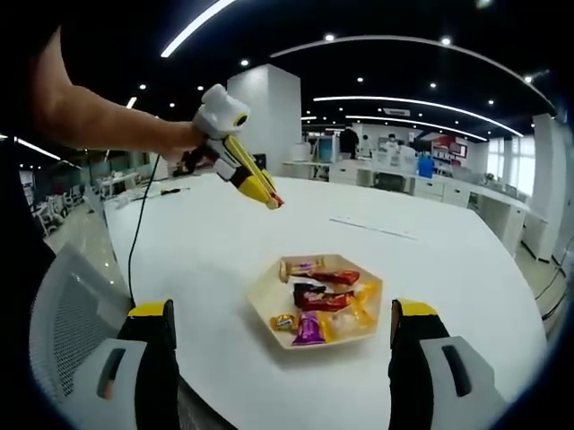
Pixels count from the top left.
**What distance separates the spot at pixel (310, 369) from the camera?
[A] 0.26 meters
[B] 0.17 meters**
B

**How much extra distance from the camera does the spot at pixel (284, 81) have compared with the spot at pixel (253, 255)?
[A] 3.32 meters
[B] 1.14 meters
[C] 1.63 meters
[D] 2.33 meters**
D

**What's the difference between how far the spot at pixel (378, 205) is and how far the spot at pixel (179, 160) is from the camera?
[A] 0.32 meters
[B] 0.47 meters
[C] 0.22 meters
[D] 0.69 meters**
B

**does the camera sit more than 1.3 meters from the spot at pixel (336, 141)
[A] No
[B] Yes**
B

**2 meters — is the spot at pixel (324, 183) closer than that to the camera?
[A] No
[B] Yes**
B

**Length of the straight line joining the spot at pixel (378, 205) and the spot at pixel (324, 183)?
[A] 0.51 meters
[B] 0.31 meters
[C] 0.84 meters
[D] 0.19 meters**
A

